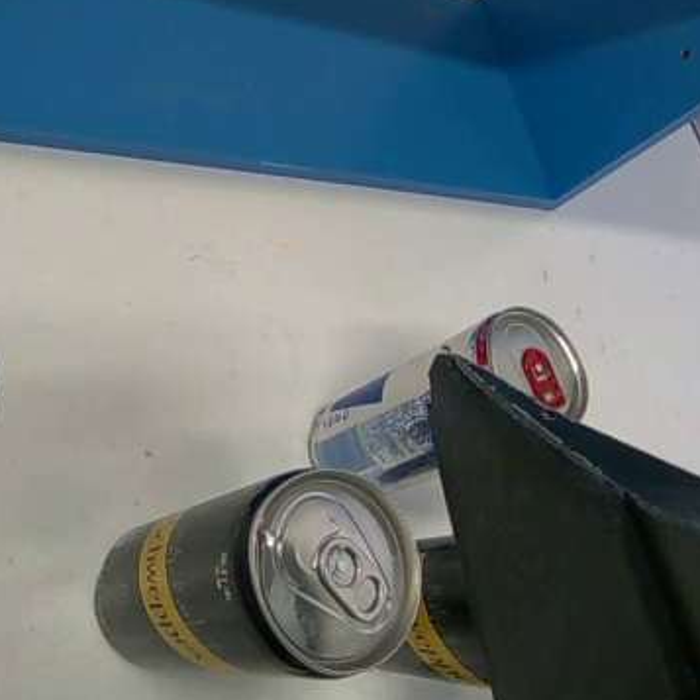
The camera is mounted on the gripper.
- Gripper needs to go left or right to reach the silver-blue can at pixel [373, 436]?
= right
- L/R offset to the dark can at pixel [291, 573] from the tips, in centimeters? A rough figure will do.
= right by 2
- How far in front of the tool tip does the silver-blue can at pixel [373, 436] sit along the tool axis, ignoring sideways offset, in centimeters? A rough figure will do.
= 9
